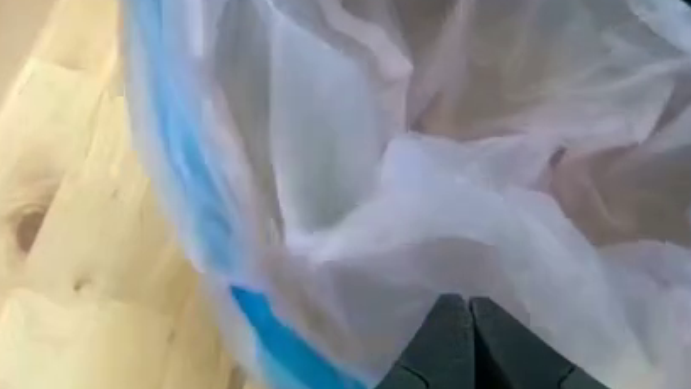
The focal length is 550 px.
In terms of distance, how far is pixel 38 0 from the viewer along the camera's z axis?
1.326 ft

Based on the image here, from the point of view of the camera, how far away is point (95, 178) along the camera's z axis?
0.363 metres

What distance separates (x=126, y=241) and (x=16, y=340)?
76mm

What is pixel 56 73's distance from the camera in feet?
1.265

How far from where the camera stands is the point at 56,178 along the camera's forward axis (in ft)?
1.168

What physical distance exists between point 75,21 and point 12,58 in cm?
4.8

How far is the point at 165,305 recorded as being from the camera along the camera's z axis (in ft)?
1.124

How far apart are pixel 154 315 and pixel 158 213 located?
6.5 cm

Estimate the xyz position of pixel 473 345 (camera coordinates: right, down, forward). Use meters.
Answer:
(0.019, 0.023, 0.081)

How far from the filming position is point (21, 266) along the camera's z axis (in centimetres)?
32.9

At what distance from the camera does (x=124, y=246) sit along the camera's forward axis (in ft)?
1.150

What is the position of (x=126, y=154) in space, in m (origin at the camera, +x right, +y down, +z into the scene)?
(-0.138, -0.025, 0.376)

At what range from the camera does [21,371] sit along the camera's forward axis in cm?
30.6

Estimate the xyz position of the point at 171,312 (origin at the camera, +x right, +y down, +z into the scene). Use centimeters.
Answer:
(-10.3, 7.1, 34.3)

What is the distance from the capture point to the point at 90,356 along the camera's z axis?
0.319 m
